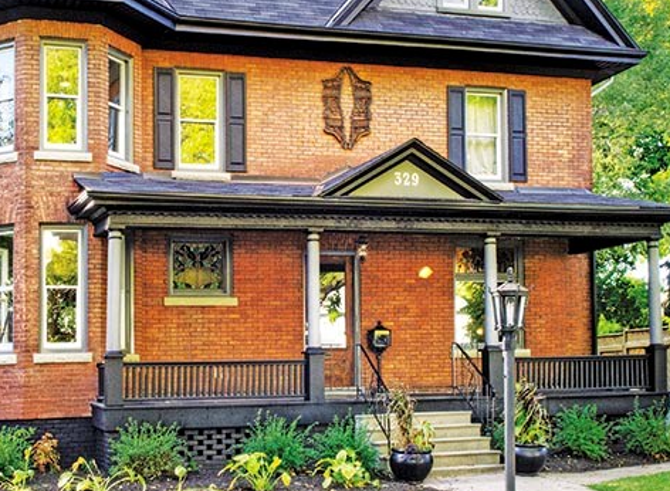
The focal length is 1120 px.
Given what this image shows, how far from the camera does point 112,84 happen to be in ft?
55.9

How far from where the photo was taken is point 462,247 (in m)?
19.3

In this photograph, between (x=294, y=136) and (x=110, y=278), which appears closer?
(x=110, y=278)

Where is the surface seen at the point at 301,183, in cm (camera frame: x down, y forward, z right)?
(-100, 1816, -54)

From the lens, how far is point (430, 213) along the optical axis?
1709 centimetres

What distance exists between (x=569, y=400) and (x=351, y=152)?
5246 millimetres

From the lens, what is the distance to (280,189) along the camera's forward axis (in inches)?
687

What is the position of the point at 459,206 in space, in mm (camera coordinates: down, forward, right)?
(-592, 17056, 1861)

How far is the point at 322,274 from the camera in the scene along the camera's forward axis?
61.3 feet

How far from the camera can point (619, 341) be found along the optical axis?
31.1 m

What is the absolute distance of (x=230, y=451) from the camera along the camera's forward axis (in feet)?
50.7

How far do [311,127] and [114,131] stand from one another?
10.9 ft

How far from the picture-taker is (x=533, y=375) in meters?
17.5

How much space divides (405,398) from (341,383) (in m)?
3.56

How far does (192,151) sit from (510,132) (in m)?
5.62

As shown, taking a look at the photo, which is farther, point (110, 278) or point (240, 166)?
point (240, 166)

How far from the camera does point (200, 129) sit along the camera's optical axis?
59.0ft

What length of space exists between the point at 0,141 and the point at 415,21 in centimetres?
723

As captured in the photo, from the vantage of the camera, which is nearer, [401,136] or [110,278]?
[110,278]

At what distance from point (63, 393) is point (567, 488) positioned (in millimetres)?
7049

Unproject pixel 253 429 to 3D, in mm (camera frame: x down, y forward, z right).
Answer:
(2539, 15548, -1132)
